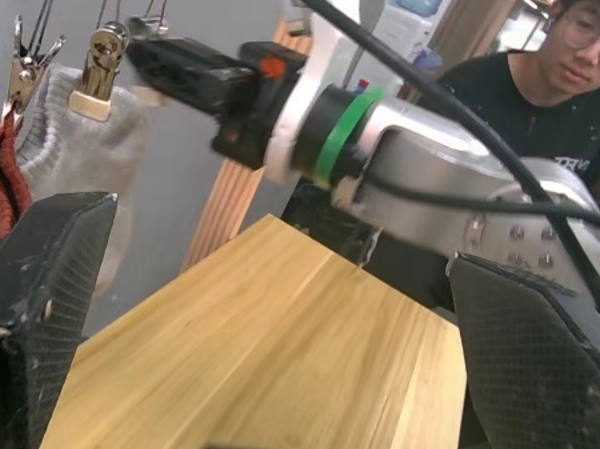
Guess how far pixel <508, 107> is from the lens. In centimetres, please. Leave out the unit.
98.3
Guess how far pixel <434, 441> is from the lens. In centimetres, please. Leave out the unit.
49.0
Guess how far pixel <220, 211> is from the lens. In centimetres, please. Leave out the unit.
63.9
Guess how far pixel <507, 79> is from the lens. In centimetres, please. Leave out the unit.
98.4
